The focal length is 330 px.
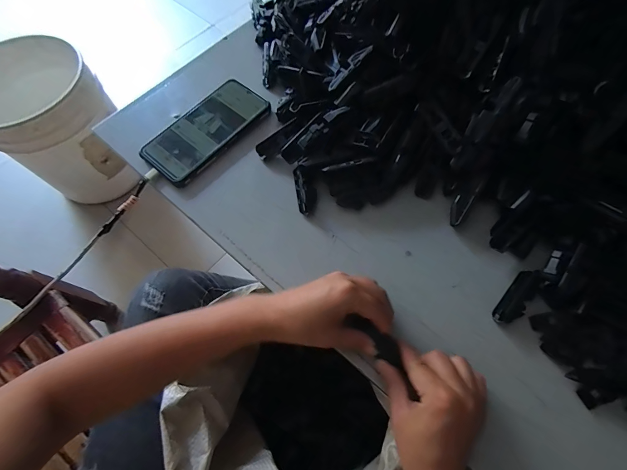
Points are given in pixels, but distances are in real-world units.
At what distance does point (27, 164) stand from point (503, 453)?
46.54 inches

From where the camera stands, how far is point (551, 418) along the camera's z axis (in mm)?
299

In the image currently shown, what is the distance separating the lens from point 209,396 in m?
0.432

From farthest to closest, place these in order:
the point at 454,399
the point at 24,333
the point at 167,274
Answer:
1. the point at 24,333
2. the point at 167,274
3. the point at 454,399

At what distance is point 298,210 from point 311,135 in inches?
3.46

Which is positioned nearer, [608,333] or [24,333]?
[608,333]

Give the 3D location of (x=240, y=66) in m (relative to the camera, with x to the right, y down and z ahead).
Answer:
(-0.122, -0.286, 0.581)

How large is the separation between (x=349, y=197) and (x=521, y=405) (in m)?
0.282

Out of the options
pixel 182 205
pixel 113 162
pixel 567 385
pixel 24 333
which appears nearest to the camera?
pixel 567 385

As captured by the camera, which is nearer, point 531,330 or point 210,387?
point 531,330

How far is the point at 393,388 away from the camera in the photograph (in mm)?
297

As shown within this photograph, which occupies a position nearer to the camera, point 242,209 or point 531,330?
point 531,330

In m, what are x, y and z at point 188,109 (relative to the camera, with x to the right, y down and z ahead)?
(-0.176, -0.177, 0.484)

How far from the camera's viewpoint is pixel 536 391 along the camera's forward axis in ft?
1.013

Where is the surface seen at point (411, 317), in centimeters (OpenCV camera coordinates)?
(10.9, 9.2, 35.5)

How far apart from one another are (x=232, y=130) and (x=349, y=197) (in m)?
0.186

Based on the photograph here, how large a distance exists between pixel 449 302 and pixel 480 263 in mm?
58

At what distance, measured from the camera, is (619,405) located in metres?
0.297

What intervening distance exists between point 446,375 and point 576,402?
15.0cm

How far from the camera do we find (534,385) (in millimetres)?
311

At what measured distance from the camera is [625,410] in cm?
29.5

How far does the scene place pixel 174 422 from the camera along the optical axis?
40.3cm

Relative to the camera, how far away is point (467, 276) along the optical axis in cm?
36.3
